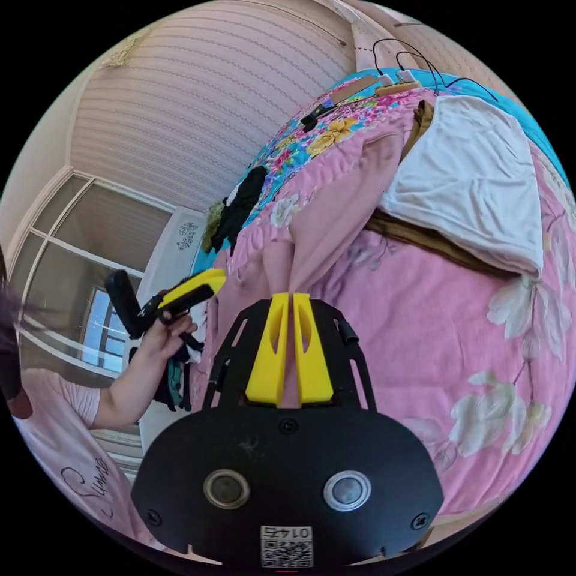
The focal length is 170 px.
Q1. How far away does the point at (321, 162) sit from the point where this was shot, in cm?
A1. 40.4

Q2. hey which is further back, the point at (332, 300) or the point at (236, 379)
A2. point at (332, 300)

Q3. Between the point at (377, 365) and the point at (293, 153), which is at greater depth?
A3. point at (293, 153)

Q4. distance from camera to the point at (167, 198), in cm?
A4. 146.9

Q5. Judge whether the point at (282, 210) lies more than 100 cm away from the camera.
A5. no

